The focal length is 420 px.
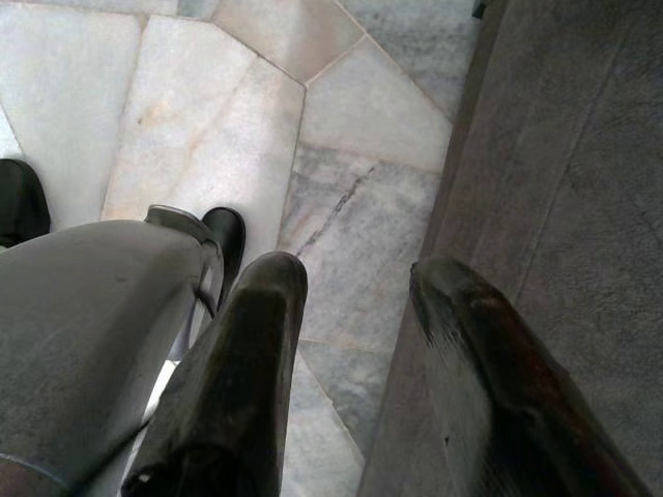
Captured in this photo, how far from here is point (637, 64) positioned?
20.6cm

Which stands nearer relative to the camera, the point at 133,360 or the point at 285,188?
the point at 133,360

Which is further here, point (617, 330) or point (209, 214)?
point (209, 214)

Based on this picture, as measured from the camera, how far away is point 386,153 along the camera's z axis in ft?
2.04

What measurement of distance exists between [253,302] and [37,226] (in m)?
0.64

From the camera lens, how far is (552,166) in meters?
0.24

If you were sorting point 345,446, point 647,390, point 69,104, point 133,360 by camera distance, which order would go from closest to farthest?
point 133,360 → point 647,390 → point 69,104 → point 345,446

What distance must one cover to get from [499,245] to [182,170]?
0.47 meters

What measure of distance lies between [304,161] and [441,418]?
0.56 meters

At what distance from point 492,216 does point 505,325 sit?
222 millimetres

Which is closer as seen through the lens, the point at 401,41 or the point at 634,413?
the point at 634,413

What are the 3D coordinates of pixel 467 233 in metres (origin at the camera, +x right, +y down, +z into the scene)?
(0.102, -0.006, 0.305)

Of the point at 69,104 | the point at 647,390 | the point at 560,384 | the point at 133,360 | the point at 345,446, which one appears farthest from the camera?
the point at 345,446

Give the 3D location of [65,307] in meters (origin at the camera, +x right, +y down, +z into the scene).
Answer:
(-0.094, 0.023, 0.152)

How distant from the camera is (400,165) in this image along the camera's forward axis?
62.5 centimetres

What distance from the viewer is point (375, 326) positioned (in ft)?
2.15

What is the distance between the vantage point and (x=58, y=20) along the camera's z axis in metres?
0.56

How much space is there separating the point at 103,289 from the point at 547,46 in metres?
0.27

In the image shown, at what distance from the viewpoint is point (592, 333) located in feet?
0.71

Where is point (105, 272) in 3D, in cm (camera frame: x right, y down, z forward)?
(-9.6, 1.3, 18.2)

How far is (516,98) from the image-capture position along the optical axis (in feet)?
0.89

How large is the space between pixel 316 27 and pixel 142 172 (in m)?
0.32

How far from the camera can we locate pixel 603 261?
0.701 feet
